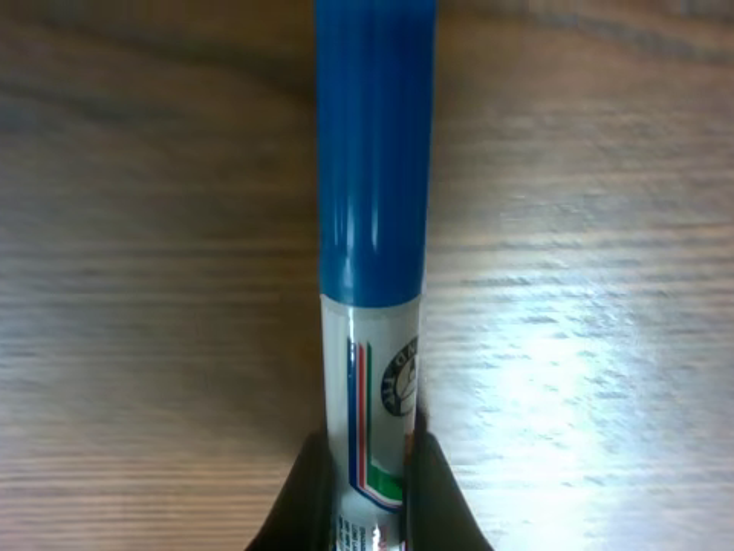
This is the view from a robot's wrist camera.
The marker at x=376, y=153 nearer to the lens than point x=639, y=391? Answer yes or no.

yes

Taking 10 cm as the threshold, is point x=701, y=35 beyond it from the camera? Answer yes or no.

no

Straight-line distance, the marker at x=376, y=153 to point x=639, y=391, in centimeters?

About 6.9 cm.

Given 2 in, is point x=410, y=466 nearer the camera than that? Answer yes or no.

no

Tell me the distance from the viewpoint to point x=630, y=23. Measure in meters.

About 0.068 m from the camera.

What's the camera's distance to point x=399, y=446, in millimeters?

It's roughly 80 mm from the lens.

